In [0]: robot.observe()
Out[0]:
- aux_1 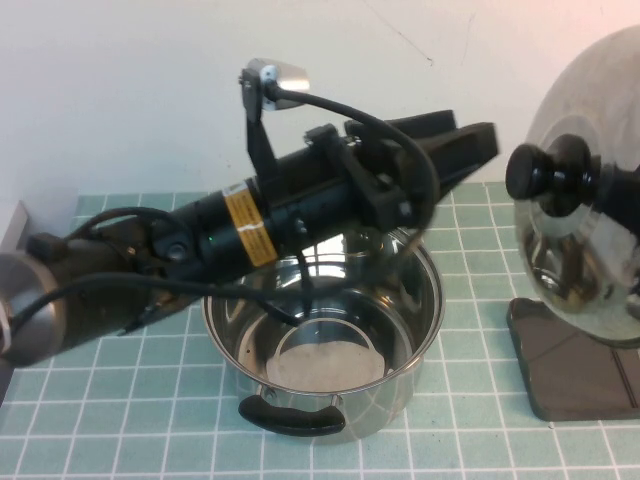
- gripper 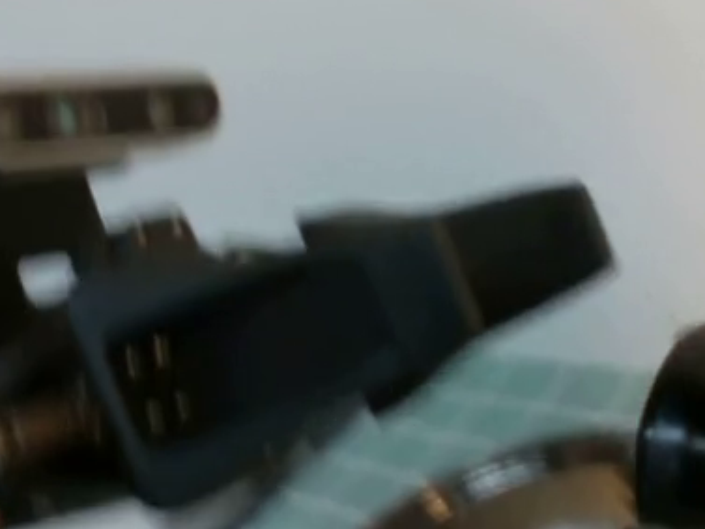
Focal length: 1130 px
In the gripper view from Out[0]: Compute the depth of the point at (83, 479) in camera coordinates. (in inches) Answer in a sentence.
Relative to the camera, the point at (83, 479) sits at a depth of 9 inches.
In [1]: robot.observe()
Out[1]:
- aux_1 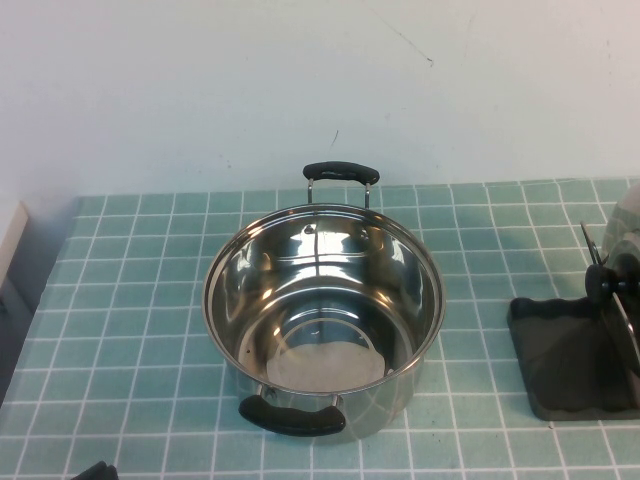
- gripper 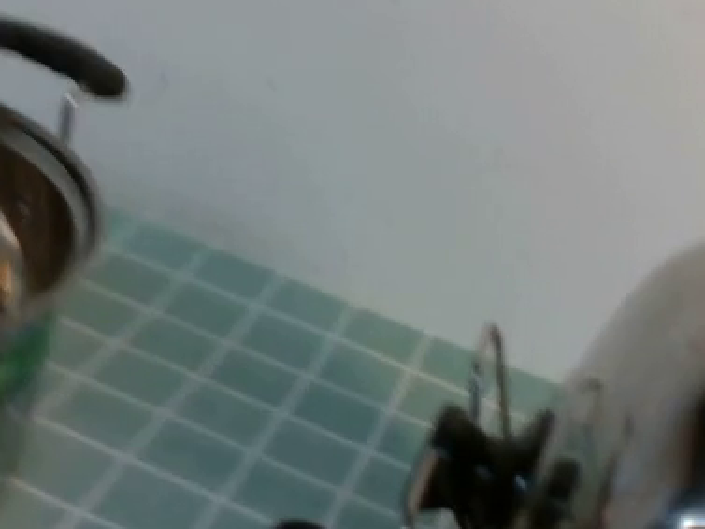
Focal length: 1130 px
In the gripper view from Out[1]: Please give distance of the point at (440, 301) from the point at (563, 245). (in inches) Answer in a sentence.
The point at (563, 245) lies at a distance from the point at (440, 301) of about 3 inches.
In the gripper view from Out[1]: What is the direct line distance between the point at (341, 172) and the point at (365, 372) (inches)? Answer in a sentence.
distance from the point at (341, 172) to the point at (365, 372) is roughly 5 inches
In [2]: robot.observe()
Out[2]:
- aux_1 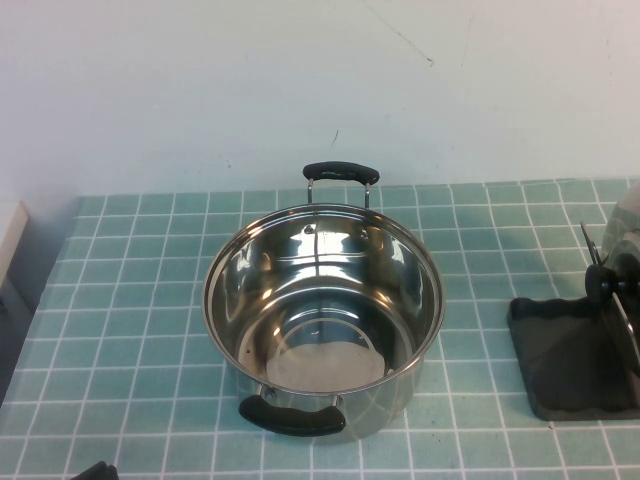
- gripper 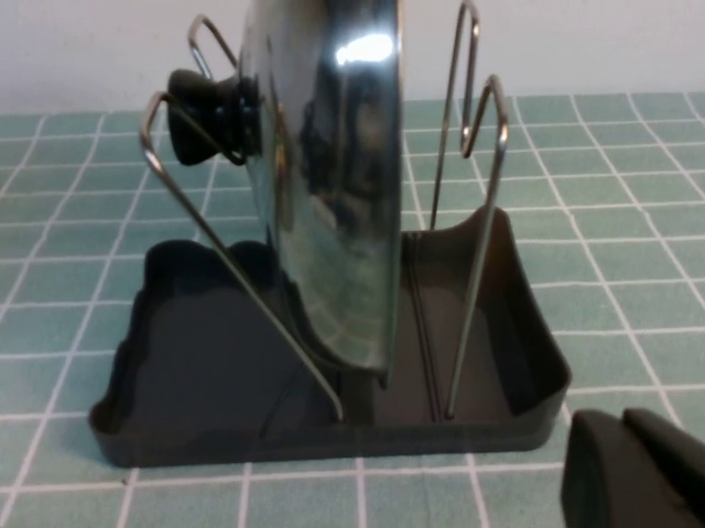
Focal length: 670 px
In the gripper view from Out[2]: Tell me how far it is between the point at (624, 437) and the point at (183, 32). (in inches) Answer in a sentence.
The real-world distance between the point at (624, 437) and the point at (183, 32) is approximately 20 inches.
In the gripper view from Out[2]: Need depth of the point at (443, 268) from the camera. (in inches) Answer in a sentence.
The distance from the camera to the point at (443, 268) is 18 inches.
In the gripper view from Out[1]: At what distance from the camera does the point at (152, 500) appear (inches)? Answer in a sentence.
The camera sees the point at (152, 500) at a depth of 19 inches.
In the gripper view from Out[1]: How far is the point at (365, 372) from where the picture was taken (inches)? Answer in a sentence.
The distance from the camera to the point at (365, 372) is 25 inches.
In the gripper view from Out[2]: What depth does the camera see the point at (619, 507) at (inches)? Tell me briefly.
The point at (619, 507) sits 3 inches from the camera.
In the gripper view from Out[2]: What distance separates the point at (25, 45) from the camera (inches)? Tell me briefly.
The point at (25, 45) is at a depth of 21 inches.
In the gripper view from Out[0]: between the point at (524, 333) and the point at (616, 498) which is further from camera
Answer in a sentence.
Given the point at (524, 333) and the point at (616, 498), the farther one from the lens is the point at (524, 333).
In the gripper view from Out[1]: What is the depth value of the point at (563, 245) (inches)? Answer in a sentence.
The camera sees the point at (563, 245) at a depth of 25 inches.
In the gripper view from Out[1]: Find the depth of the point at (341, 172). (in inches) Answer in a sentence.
The distance between the camera and the point at (341, 172) comes out to 26 inches.
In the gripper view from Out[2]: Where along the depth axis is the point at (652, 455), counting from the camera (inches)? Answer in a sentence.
The camera sees the point at (652, 455) at a depth of 4 inches.
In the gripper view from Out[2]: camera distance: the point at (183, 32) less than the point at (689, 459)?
no
